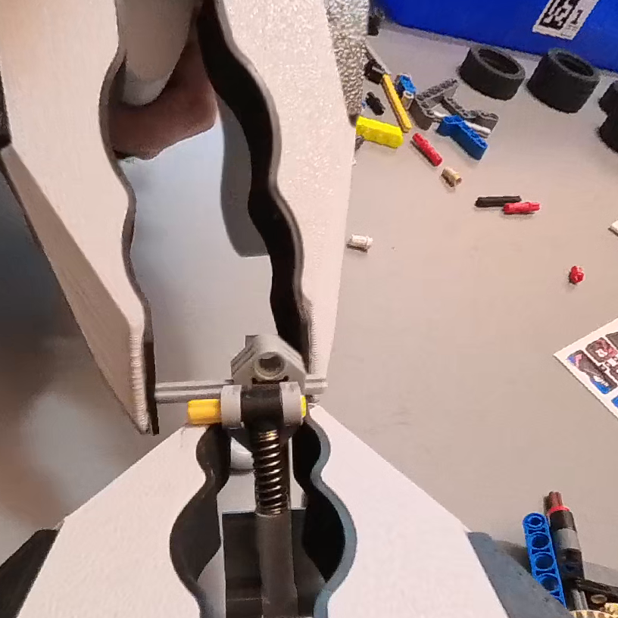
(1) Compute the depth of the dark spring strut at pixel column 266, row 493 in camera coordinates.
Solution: Close to 12.0 centimeters.
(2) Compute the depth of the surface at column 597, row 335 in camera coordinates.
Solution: Close to 31.6 centimeters.
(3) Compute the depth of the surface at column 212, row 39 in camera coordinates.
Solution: Close to 15.8 centimeters.
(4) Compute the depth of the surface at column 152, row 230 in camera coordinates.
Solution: Close to 26.4 centimeters.
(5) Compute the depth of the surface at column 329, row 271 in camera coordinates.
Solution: Close to 15.2 centimeters.
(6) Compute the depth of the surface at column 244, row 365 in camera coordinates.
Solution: Close to 13.7 centimeters.
